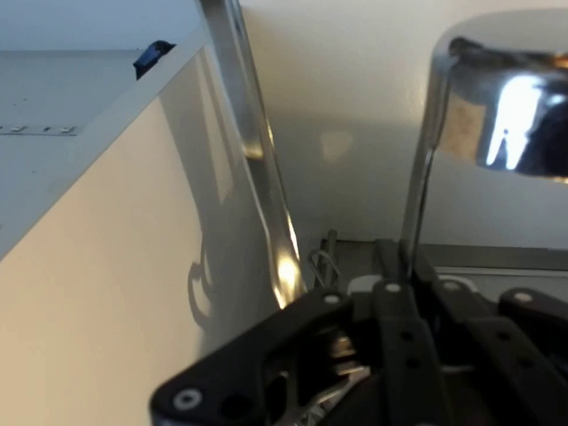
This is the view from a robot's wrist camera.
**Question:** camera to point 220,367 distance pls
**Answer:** 94 mm

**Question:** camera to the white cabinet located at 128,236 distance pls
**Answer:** 204 mm

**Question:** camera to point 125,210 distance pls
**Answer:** 201 mm

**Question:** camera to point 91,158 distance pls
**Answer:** 181 mm

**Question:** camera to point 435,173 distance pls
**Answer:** 416 mm

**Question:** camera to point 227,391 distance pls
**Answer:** 87 mm

